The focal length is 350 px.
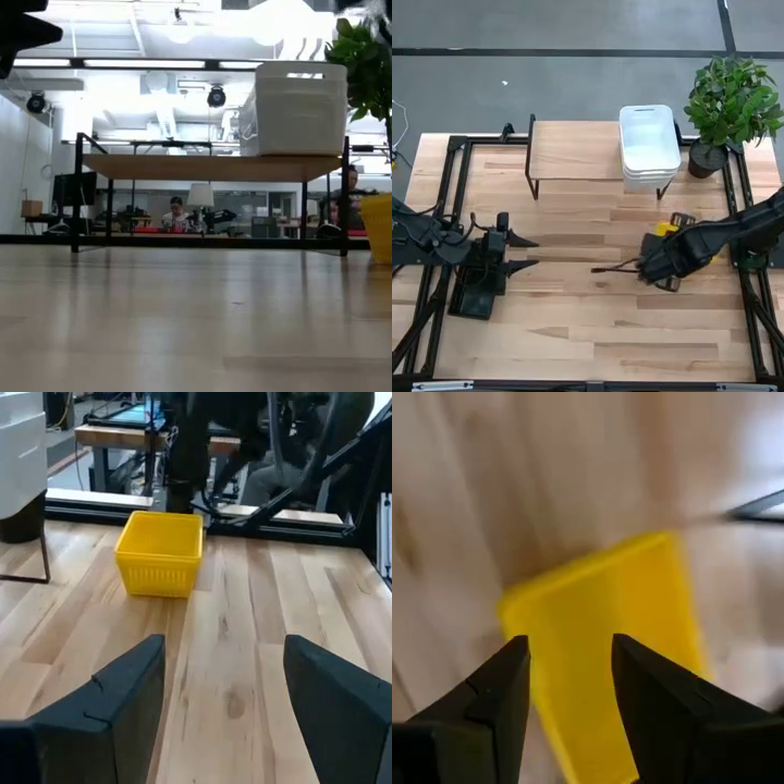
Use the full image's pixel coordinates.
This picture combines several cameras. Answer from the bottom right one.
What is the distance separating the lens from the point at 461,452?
22.4 cm

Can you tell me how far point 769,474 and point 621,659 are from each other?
0.30m

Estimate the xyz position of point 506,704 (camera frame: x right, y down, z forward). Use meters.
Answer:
(-0.015, 0.022, 0.065)

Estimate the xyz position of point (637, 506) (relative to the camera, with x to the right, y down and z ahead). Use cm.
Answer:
(3.8, -6.4, 28.5)

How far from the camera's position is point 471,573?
0.24 meters

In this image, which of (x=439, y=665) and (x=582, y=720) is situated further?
(x=582, y=720)

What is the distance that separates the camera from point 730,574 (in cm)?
33.7

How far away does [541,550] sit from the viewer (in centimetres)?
26.0

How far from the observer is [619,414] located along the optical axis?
0.867ft

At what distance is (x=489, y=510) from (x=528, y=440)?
0.06 meters

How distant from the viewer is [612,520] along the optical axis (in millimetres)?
278

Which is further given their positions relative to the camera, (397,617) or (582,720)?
(582,720)

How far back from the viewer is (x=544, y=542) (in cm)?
25.9

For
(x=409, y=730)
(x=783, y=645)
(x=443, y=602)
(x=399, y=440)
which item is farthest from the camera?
(x=783, y=645)

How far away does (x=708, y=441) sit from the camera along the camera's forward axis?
29.9cm

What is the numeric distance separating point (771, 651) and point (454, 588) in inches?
12.49

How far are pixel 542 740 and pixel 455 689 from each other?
25.0 centimetres

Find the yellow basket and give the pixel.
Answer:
(605, 643)
